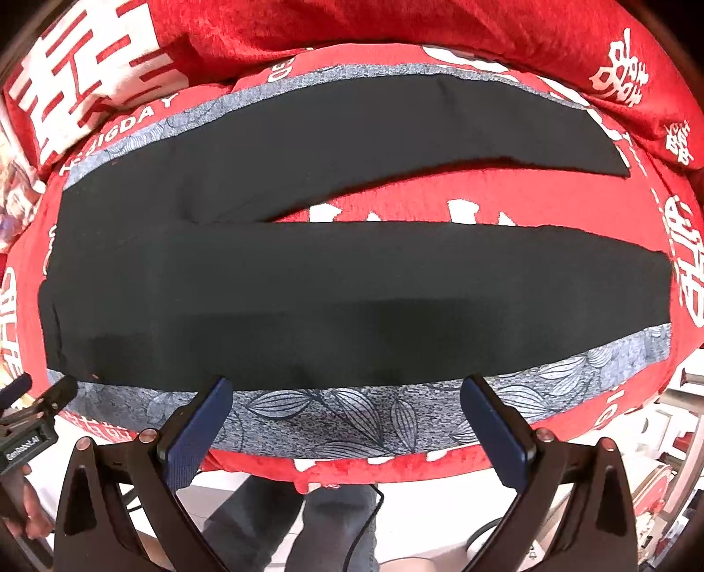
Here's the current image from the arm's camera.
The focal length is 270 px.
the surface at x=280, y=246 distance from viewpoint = 17.2 cm.
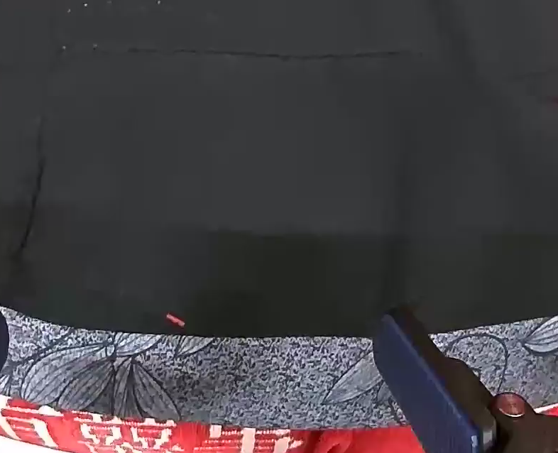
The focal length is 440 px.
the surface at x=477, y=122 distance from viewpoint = 22.2 cm.
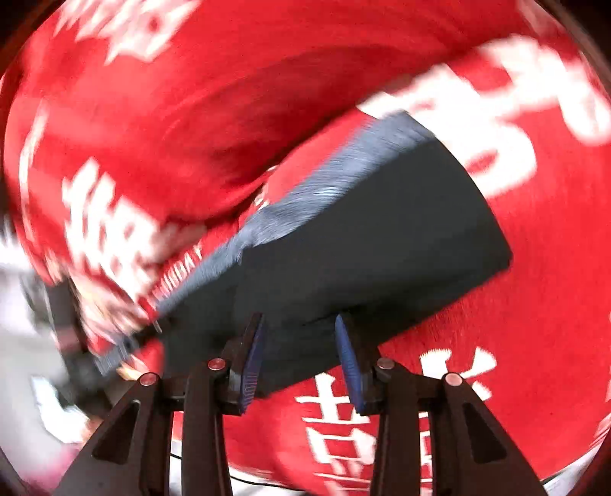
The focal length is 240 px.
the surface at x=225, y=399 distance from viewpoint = 6.4 cm.
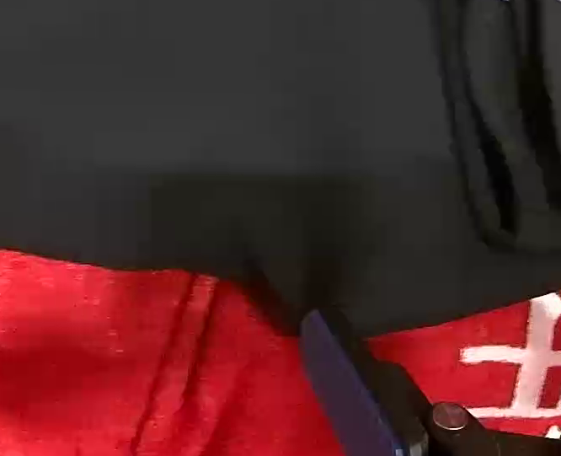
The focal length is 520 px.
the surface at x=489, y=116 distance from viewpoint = 19.1 cm.
